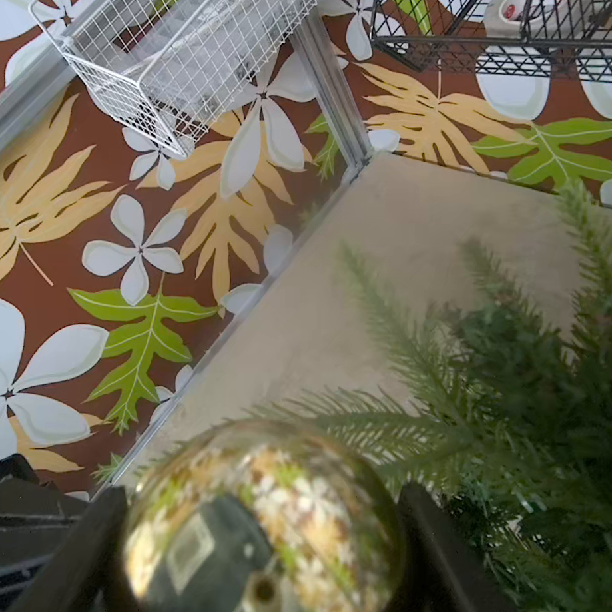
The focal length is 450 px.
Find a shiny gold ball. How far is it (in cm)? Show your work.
Pixel: (264, 500)
Endpoints: (121, 536), (404, 542)
Span in pixels = sqrt((404 - 121)**2 + (542 - 536)**2) = 283 px
Actual span ~ 4.4 cm
Depth = focal length * actual span / span in pixels = 450 * 4.4 / 283 = 7.0 cm
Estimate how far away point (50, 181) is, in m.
0.509
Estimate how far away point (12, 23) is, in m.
0.439
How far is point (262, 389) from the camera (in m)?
0.602
